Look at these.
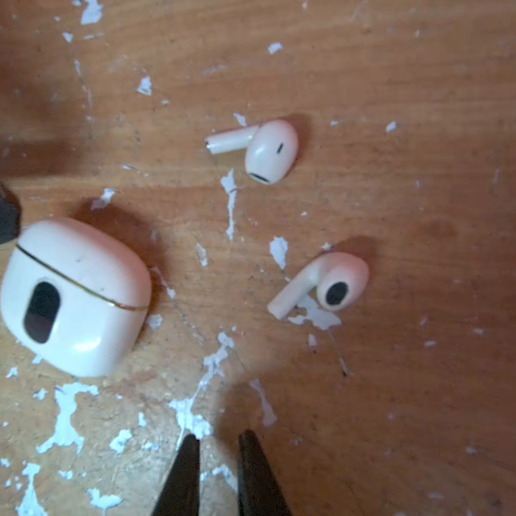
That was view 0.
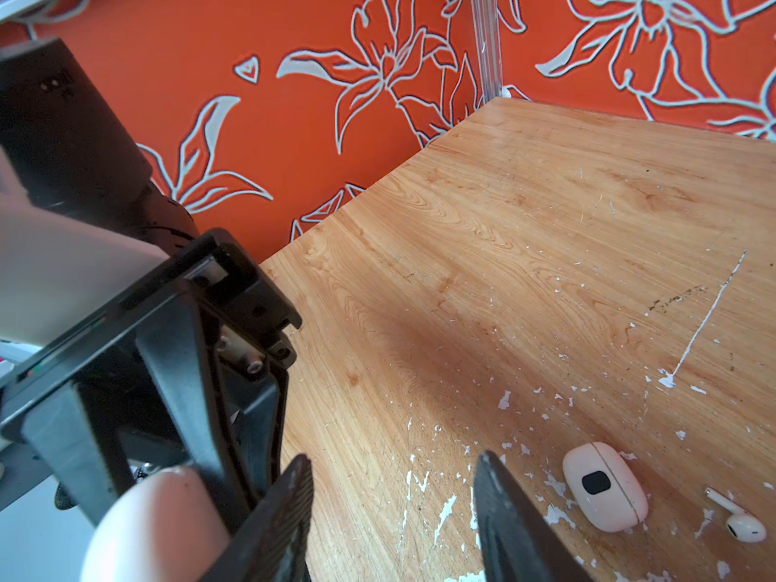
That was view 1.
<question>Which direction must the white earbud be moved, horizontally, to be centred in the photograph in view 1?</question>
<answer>left</answer>
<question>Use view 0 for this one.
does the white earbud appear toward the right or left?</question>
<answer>right</answer>
